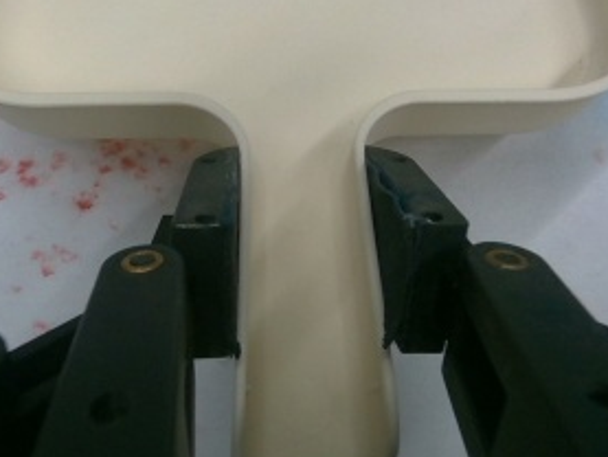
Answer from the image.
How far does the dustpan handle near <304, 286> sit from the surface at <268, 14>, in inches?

3.1 in

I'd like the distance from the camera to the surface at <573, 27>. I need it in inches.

5.0 in

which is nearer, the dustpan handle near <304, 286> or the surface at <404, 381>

the dustpan handle near <304, 286>

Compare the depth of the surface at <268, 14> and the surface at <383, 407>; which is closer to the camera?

the surface at <383, 407>

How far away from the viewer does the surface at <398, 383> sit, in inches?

5.1 in

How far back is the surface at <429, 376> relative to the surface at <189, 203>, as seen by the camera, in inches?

2.1 in

